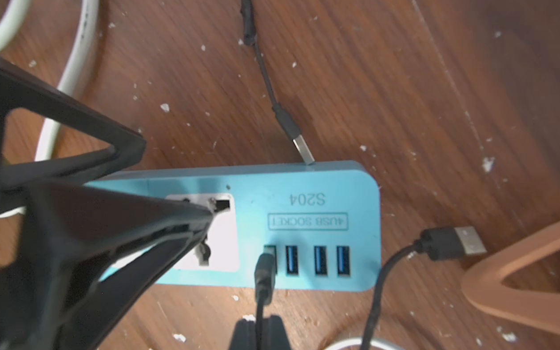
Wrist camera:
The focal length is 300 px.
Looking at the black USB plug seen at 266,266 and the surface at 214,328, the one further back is the surface at 214,328.
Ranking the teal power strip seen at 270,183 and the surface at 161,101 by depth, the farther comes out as the surface at 161,101.
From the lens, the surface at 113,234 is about 72 mm away.
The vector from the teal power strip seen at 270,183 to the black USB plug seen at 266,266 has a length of 31 mm.
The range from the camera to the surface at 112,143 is 133 mm.
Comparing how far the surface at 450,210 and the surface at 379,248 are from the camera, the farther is the surface at 450,210.
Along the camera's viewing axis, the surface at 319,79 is 152 mm out.
